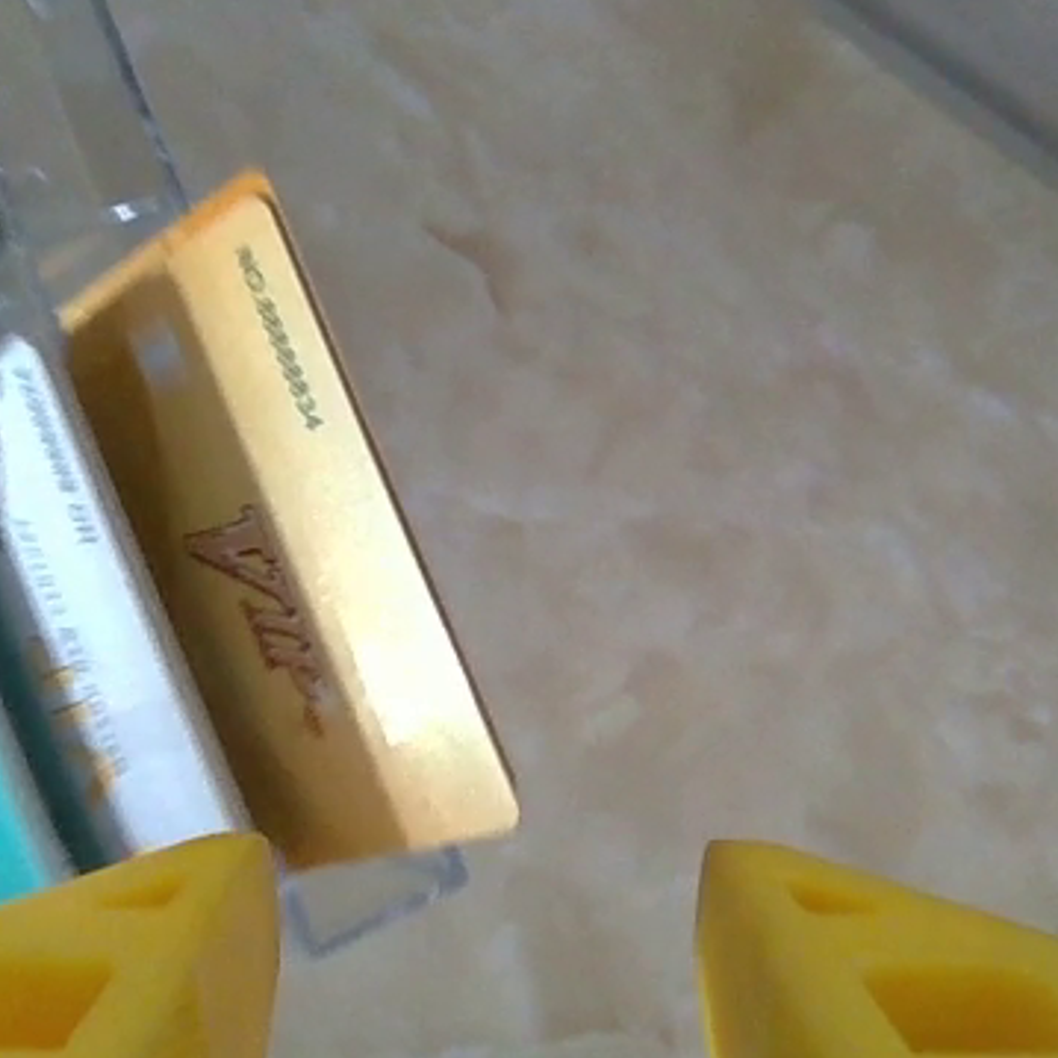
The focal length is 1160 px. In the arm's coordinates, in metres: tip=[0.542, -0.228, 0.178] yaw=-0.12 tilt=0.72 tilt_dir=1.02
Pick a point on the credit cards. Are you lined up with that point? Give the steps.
Credit cards: pixel (293, 552)
Going straight down, the gripper lands at: (318, 813)
Error right in the image ~ -0.006 m
Error up in the image ~ 0.034 m
Image right, in the arm's axes = (cos(yaw), sin(yaw)) = (cos(-0.12), sin(-0.12)) = (0.993, -0.120)
Image up, in the arm's axes = (-sin(yaw), cos(yaw)) = (0.120, 0.993)
Move = error right * image right + error up * image up = -0.006 * (0.993, -0.120) + 0.034 * (0.120, 0.993) = (-0.002, 0.034) m
New position = tip + move = (0.542, -0.228) + (-0.002, 0.034) = (0.540, -0.194) m
Distance to move = sqrt((-0.002)**2 + 0.034**2) = 0.034 m
Lined up (within 0.02 m)? 0.034 >= 0.02, so no
